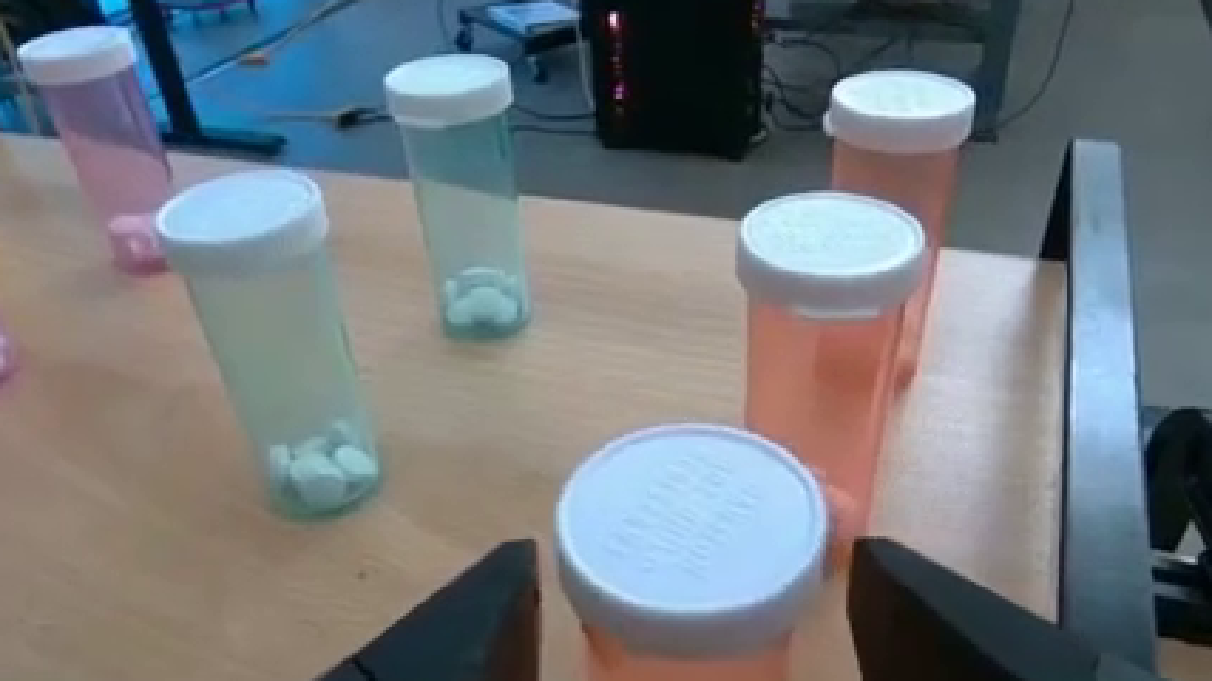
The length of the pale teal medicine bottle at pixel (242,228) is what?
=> ~65mm
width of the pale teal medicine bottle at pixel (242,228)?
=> ~23mm
